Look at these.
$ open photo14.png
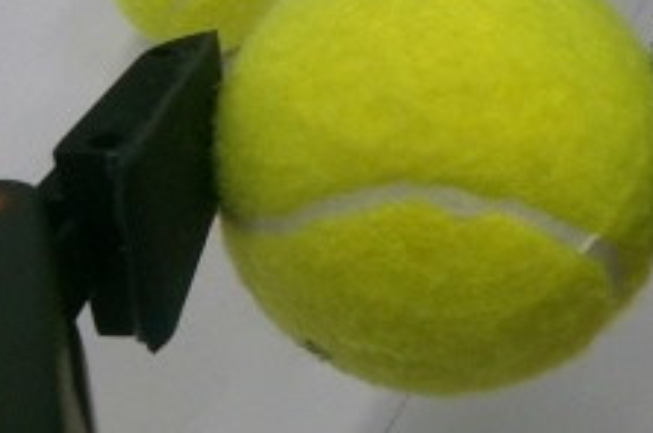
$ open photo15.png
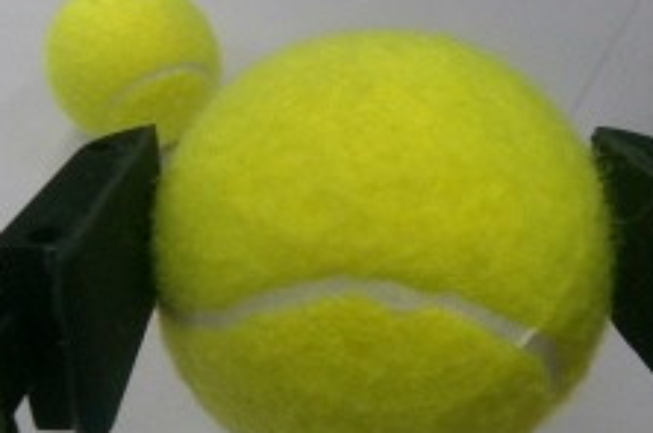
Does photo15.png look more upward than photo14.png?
yes

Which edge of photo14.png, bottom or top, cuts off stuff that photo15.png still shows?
top

